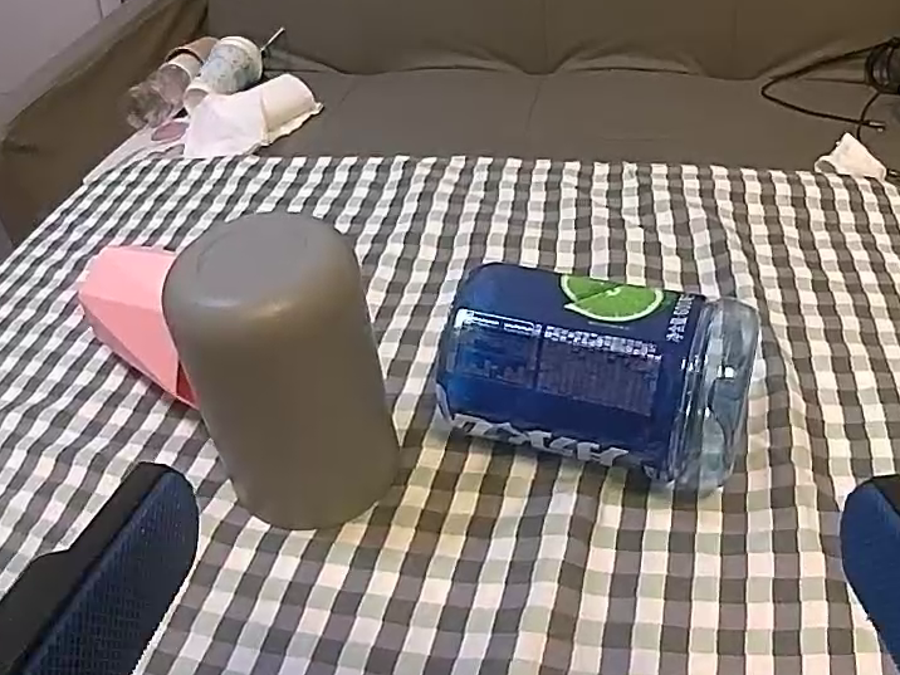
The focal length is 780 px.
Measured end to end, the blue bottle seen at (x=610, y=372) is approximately 11 cm.
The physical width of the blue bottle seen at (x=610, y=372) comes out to 6 cm.
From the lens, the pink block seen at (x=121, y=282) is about 32 cm away.
